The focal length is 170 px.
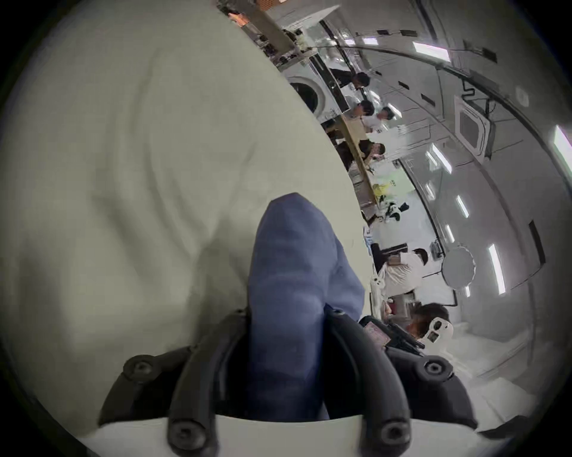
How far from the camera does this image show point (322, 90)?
3.426 feet

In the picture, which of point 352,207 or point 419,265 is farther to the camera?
point 419,265

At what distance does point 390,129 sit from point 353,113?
5.360 m

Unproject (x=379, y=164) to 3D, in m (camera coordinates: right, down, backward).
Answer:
(3.807, -2.631, -5.915)

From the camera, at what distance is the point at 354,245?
53.5 centimetres

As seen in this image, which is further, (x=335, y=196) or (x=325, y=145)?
(x=325, y=145)

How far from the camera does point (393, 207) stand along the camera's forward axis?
3.636 metres

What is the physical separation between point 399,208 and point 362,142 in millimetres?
2302

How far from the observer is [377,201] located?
7.382ft

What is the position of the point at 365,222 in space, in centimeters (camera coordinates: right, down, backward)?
(57.1, -4.5, -114.6)

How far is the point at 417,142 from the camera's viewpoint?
4.890 m

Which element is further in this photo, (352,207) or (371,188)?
(371,188)

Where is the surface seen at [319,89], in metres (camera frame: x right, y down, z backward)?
(0.268, -1.122, -1.040)

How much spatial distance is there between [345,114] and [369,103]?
374mm

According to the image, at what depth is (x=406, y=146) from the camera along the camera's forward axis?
16.851 ft

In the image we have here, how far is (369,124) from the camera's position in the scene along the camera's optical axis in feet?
7.147

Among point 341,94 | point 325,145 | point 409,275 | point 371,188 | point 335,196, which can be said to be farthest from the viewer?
point 371,188

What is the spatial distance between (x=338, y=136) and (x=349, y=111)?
409 mm

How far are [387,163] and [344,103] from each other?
20.547 ft

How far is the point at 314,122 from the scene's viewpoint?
74.3 cm

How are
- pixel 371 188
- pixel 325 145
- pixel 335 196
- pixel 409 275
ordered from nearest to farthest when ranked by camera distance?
pixel 335 196 < pixel 325 145 < pixel 409 275 < pixel 371 188

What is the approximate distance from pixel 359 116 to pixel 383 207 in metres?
2.709

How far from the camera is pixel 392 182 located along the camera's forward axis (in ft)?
15.065
